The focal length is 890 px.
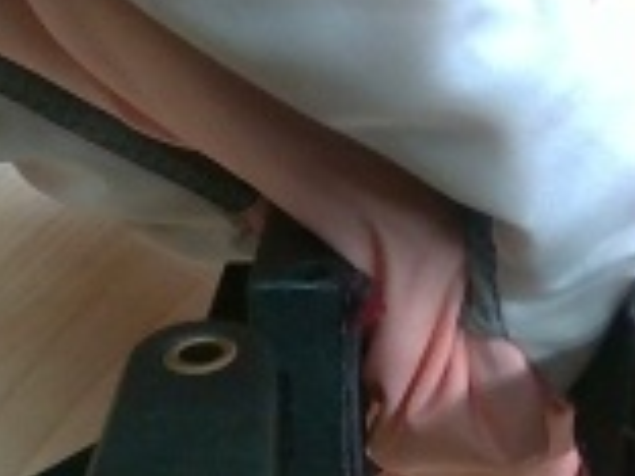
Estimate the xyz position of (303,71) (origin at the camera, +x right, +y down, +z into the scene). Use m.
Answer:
(-0.001, -0.012, 0.064)

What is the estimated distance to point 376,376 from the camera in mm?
86

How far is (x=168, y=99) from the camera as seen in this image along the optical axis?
0.252 ft

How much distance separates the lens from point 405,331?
8.3 centimetres

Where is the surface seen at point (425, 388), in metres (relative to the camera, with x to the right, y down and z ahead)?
(0.011, 0.014, 0.086)

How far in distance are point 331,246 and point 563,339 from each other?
0.024 meters

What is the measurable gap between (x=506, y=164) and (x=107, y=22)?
0.034 m

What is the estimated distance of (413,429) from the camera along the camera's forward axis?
9.0 centimetres

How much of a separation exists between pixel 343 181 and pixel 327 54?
0.061 ft

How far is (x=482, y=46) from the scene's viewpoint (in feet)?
0.204

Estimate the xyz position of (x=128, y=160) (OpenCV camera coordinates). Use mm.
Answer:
(-19, -8, 91)

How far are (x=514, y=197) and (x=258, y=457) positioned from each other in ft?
0.093

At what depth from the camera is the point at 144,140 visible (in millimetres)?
89

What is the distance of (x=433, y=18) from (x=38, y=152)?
0.048 m

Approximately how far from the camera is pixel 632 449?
8.0cm

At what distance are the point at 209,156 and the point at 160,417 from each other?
0.025 meters

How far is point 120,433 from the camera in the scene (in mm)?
65

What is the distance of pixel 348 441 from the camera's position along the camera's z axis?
0.083 metres
